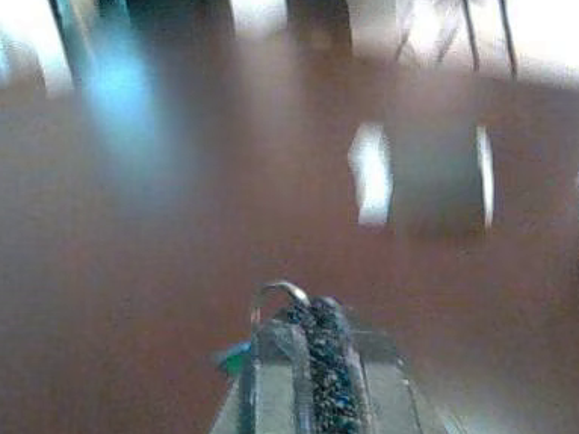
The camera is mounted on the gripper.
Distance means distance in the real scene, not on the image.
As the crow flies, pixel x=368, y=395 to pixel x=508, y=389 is 22.1cm.
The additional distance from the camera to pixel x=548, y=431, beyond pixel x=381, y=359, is 16.7cm.
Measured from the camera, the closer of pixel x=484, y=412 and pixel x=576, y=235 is pixel x=484, y=412.
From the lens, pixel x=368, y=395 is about 7.8cm away.
